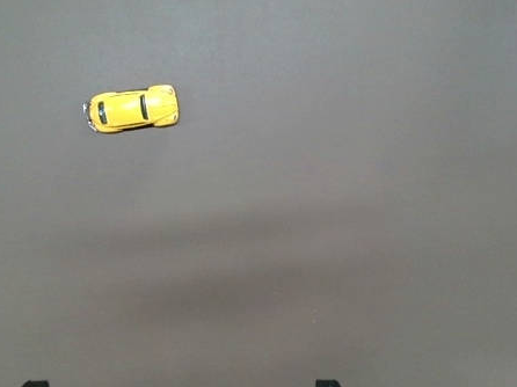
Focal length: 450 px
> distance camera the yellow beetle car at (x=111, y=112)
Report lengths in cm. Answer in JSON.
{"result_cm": 52.4}
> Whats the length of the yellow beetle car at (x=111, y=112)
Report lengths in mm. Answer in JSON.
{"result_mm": 109}
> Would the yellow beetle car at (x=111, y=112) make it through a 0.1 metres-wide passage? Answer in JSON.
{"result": true}
